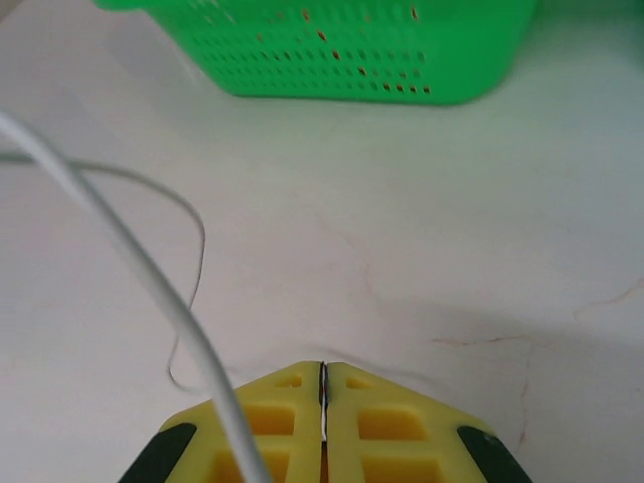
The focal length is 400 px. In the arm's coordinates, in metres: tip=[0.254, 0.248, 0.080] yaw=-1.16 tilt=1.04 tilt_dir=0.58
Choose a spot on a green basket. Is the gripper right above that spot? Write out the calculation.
Green basket: pixel (383, 50)
Going straight down, the gripper lands at: (373, 421)
Offset right in the image ~ 0.023 m
Offset up in the image ~ 0.151 m
Image right, in the arm's axes = (cos(yaw), sin(yaw)) = (cos(-1.16), sin(-1.16)) = (0.399, -0.917)
Image up, in the arm's axes = (-sin(yaw), cos(yaw)) = (0.917, 0.399)
Move = offset right * image right + offset up * image up = 0.023 * (0.399, -0.917) + 0.151 * (0.917, 0.399) = (0.148, 0.039) m
Goal = tip + move = (0.254, 0.248) + (0.148, 0.039) = (0.402, 0.287) m
Distance to move = sqrt(0.148**2 + 0.039**2) = 0.153 m
Lined up (within 0.02 m)? 0.153 >= 0.02, so no
